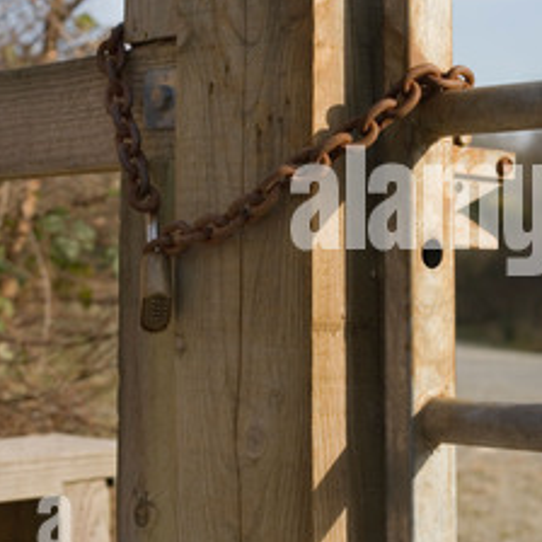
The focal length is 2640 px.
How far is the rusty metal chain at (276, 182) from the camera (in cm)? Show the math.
Edges: (103, 41), (473, 86)
True size ≈ 27.9 cm
Size in the image = √((473 - 103)² + (86 - 41)²) = 373 px
Distance = focal length × true size / size in the image = 2640 × 27.9 / 373 = 197.5 cm
